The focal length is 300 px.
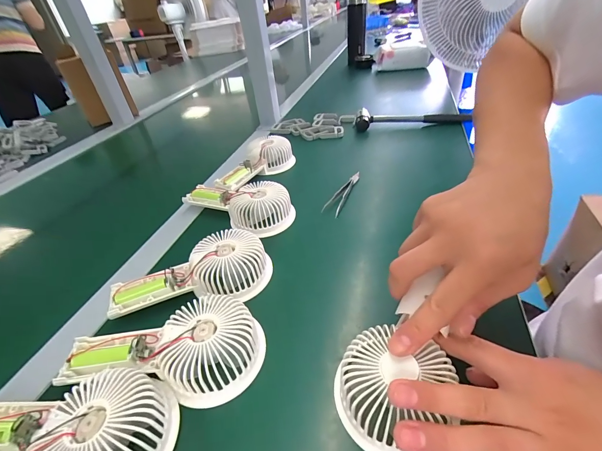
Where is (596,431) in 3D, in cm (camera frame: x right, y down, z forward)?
(17.2, 12.0, 17.7)

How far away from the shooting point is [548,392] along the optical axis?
0.19 metres

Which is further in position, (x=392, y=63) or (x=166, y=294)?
(x=392, y=63)

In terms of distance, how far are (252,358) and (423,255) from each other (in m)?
0.16

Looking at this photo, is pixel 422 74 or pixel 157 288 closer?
pixel 157 288

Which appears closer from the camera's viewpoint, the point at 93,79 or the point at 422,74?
the point at 93,79

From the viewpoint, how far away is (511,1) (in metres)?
0.69

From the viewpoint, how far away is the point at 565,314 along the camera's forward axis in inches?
10.66

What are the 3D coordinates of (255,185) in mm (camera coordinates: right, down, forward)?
(-63, -56, 423)

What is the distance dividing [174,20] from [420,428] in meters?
2.92

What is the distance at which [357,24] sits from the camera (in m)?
1.13

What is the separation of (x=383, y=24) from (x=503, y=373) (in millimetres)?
2290

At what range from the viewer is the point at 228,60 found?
2.03 m

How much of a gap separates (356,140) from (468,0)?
51.9cm

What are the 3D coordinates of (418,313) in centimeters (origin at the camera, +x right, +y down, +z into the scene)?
(8.2, 6.2, 21.2)

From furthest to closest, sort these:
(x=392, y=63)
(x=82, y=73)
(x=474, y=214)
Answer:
(x=392, y=63) > (x=82, y=73) > (x=474, y=214)

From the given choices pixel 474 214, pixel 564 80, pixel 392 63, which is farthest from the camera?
pixel 392 63

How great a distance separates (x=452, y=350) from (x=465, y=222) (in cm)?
9.6

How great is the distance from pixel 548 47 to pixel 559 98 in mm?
50

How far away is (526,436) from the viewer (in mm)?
177

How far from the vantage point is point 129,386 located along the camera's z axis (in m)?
0.23

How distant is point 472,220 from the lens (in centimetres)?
20.7

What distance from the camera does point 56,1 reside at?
0.73m
